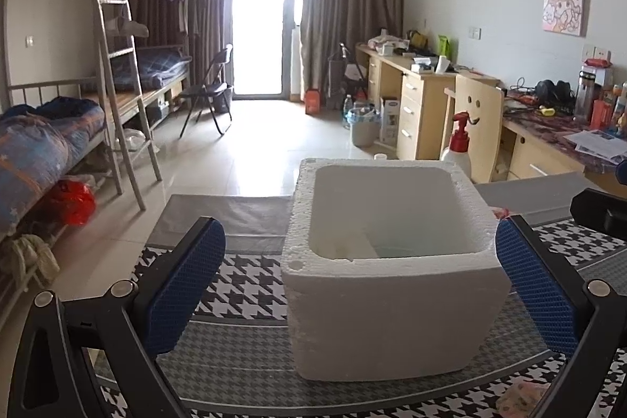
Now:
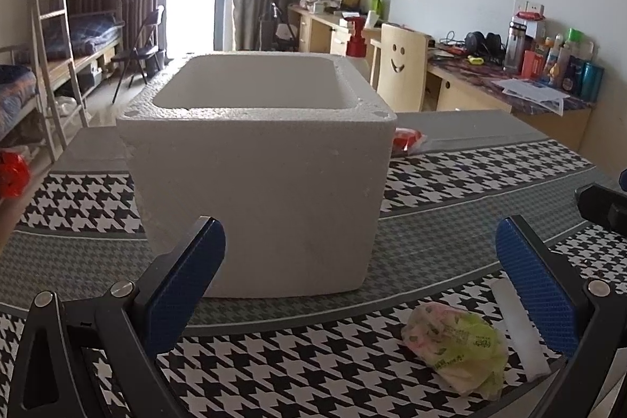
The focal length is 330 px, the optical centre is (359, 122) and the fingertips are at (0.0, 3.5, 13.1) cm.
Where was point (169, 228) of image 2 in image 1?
[321, 343]
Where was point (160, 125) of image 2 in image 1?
[328, 280]
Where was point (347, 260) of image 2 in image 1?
[461, 351]
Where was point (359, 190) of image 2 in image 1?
[487, 309]
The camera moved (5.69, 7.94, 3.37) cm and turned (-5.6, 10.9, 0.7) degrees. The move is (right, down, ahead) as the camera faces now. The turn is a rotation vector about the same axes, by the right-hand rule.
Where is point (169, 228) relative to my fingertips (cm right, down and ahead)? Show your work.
Same point in image 1: (321, 343)
Lens distortion: too large to triangulate
Depth: about 18.6 cm
Right of the camera: about -12.7 cm
Down from the camera: about 7.1 cm
Offset = (right, down, depth) - fingertips = (-12.7, 7.1, 18.6) - (0.0, 3.5, 13.1) = (-12.7, 3.6, 5.5) cm
Would the fingertips close on that exact spot? no
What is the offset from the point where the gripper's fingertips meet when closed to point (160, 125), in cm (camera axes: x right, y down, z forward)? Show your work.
Same point in image 1: (328, 280)
Lens distortion: too large to triangulate
Depth: about 15.8 cm
Right of the camera: about -11.0 cm
Down from the camera: about 0.2 cm
Offset = (right, down, depth) - fingertips = (-11.0, 0.2, 15.8) - (0.0, 3.5, 13.1) = (-11.0, -3.3, 2.7) cm
Would the fingertips close on that exact spot? no
